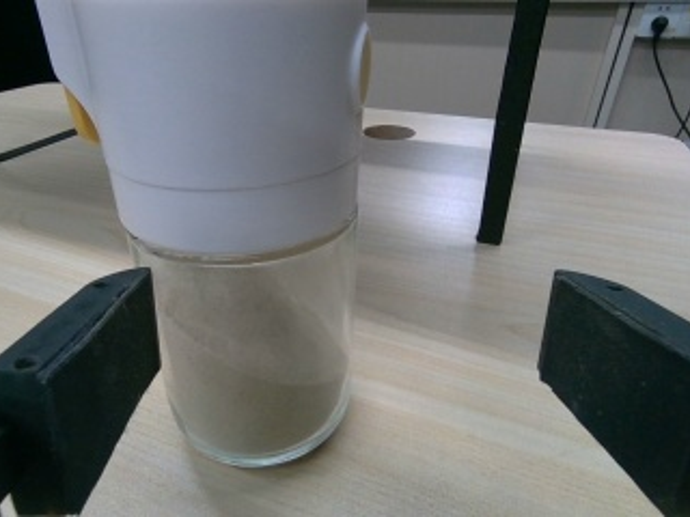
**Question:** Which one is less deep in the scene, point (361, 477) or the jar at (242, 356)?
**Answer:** The jar at (242, 356) sits closer.

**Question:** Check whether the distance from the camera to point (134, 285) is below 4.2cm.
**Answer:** No.

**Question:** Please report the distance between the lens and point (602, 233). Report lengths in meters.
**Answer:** Somewhere near 0.283m.

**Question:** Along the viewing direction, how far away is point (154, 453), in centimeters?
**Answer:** It's 14.1cm away.

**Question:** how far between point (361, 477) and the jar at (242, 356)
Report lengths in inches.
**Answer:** 2.3in

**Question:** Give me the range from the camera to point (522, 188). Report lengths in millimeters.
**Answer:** Roughly 337mm.

